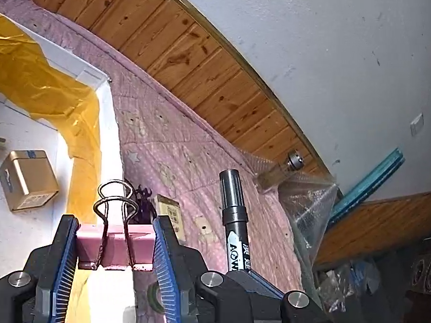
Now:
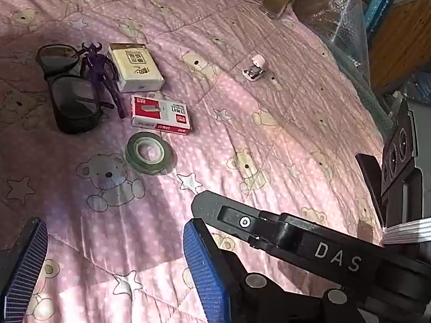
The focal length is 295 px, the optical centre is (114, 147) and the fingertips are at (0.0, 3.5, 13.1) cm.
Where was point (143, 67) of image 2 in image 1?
[176, 226]
